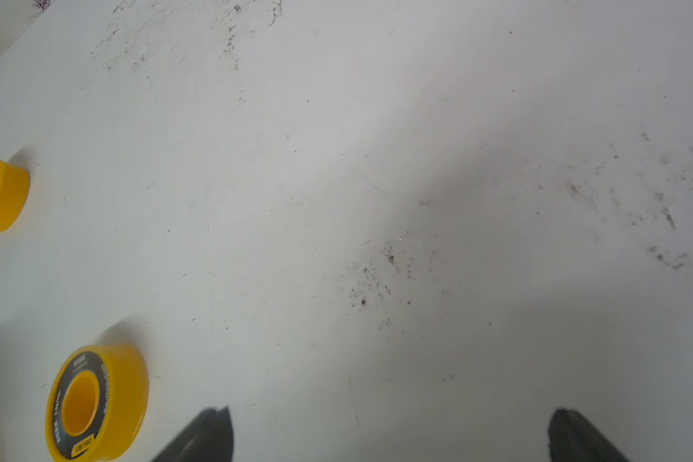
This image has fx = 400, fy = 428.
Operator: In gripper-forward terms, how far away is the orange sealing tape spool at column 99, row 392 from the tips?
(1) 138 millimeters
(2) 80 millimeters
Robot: (2)
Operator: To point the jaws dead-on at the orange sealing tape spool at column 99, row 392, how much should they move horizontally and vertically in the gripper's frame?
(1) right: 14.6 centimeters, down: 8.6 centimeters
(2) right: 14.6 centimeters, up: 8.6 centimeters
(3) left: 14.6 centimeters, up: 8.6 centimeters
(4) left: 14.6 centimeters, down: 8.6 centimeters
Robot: (4)
